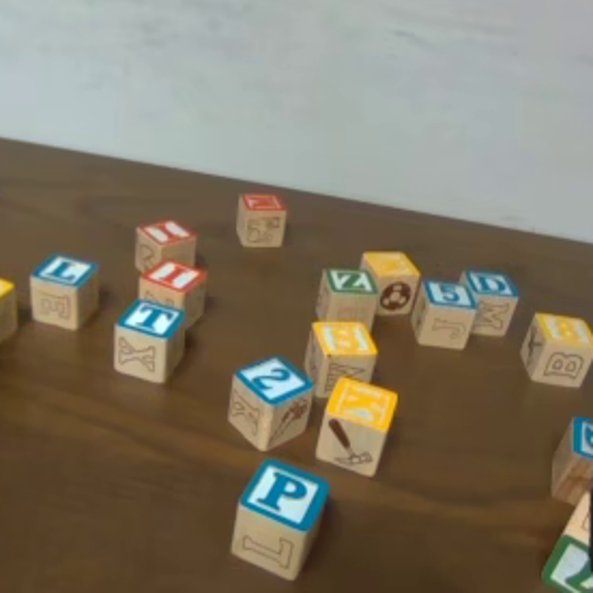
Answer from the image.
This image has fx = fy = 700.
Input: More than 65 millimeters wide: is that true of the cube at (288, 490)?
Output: no
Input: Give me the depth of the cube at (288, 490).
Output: about 281 millimeters
